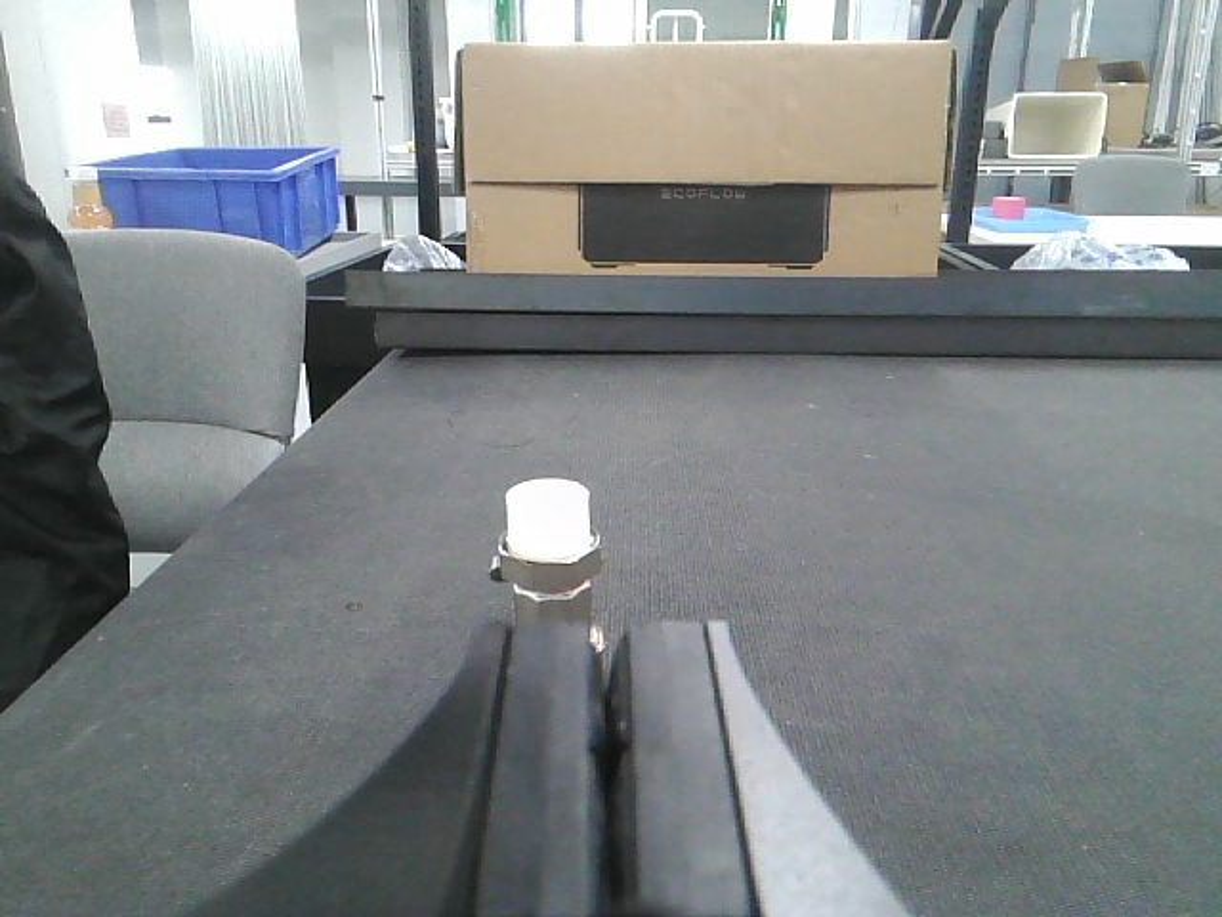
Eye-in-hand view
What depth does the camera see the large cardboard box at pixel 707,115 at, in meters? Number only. 0.853
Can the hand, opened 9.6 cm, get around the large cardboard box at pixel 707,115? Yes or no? No.
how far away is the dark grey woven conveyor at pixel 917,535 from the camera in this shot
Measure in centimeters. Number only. 55.0
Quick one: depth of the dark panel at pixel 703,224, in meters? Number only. 0.877
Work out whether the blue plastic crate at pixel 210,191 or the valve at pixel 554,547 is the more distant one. blue plastic crate
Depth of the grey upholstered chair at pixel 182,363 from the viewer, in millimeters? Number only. 1123
